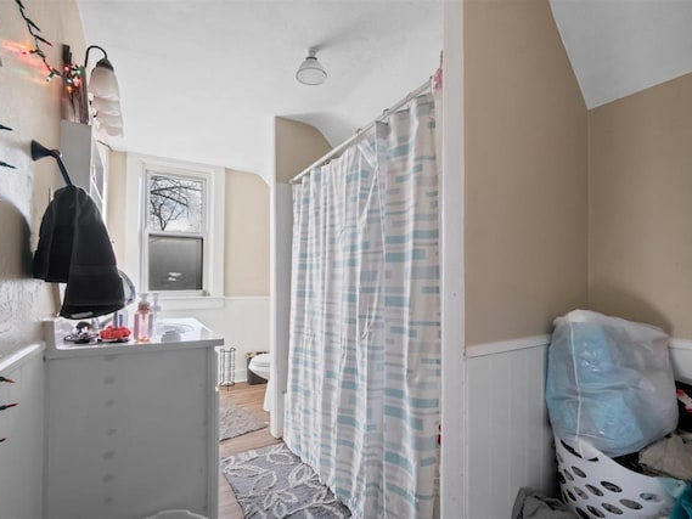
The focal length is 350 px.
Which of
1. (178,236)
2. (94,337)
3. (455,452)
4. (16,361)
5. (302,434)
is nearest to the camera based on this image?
(16,361)

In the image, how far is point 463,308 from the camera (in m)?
1.02

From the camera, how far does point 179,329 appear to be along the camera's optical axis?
5.23 feet

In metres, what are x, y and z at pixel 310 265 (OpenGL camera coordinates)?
(-0.21, -0.04, -2.13)

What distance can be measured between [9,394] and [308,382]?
1469 millimetres

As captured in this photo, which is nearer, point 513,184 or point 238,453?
point 513,184

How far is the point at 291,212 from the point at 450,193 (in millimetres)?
1613

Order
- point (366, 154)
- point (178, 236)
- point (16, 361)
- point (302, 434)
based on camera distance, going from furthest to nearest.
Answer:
point (178, 236)
point (302, 434)
point (366, 154)
point (16, 361)

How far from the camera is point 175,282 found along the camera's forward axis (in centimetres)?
345

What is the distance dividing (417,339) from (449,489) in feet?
1.59

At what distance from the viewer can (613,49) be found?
1229 millimetres

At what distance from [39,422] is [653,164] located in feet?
7.01

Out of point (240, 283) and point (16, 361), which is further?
point (240, 283)

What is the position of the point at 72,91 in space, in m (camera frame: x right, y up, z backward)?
(-1.05, 0.64, -1.36)

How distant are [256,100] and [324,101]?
44 centimetres

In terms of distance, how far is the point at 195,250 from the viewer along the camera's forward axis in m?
3.54

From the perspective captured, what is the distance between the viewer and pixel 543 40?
125 cm

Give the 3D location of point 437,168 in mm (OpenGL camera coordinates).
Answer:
(353, 353, -1349)

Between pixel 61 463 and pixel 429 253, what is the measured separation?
4.57ft

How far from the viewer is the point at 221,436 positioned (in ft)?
8.01

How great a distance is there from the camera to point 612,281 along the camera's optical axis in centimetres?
132

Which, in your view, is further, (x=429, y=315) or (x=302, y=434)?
(x=302, y=434)

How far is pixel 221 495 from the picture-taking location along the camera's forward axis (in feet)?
5.98
